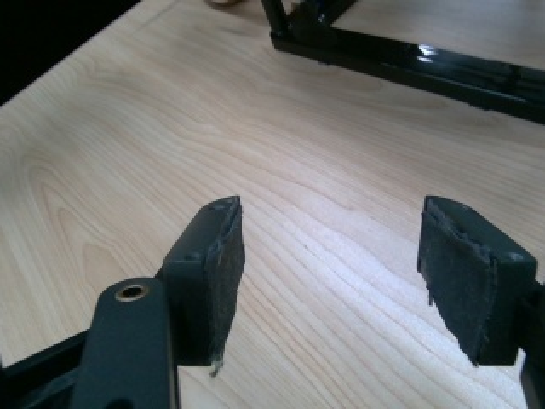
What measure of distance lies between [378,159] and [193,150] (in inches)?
5.76

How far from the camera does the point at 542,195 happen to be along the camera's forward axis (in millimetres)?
173

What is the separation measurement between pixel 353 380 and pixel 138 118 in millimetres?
295

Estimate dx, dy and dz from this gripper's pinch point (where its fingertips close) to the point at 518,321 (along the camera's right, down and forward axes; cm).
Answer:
(3.0, 1.4, -4.3)

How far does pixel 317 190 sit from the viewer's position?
0.228 m

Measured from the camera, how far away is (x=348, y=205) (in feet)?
0.699

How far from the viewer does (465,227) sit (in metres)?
0.079

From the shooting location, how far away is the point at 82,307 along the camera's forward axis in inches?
9.69

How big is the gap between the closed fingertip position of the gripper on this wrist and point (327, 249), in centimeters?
9.3

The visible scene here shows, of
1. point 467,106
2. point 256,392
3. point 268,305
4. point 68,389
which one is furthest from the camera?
point 467,106

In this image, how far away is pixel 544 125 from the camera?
7.61 inches

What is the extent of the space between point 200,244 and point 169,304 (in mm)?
13

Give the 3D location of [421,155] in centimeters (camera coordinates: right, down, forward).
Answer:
(8.9, -2.9, 21.4)

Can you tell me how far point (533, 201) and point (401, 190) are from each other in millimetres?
66

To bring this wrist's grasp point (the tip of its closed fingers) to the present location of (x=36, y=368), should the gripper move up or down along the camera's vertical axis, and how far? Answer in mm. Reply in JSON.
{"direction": "down", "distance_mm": 19}

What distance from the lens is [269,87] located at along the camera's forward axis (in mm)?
306

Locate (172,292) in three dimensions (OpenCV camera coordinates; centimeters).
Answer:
(-1.9, 1.7, 7.2)

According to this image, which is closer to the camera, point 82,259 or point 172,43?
point 82,259

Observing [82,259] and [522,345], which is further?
[82,259]

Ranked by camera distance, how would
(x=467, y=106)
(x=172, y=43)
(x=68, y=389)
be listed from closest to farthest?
(x=68, y=389), (x=467, y=106), (x=172, y=43)

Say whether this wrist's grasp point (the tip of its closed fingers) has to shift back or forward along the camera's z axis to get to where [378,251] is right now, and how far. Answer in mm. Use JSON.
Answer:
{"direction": "forward", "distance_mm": 79}

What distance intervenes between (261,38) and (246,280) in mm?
247

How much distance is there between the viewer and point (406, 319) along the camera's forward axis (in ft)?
0.547

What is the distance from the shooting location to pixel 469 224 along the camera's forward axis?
8.1 cm

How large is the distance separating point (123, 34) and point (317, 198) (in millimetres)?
395

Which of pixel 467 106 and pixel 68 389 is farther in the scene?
pixel 467 106

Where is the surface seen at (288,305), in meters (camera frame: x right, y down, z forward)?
(0.009, 0.053, 0.193)
